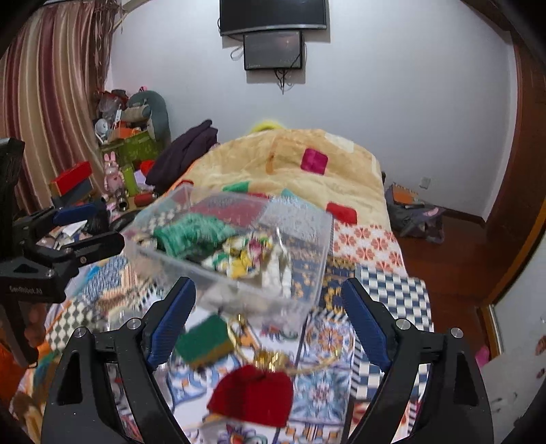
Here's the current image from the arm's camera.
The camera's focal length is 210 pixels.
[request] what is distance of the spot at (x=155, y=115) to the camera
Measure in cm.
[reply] around 140.7 cm
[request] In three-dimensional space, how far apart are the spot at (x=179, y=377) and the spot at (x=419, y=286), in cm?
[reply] around 36.6 cm
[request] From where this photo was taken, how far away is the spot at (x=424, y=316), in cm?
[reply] around 22.6 cm
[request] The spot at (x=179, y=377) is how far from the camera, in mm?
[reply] around 168 mm
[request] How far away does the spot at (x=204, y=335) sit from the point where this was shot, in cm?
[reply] around 18.9 cm
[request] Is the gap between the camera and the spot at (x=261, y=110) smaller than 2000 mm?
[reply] yes
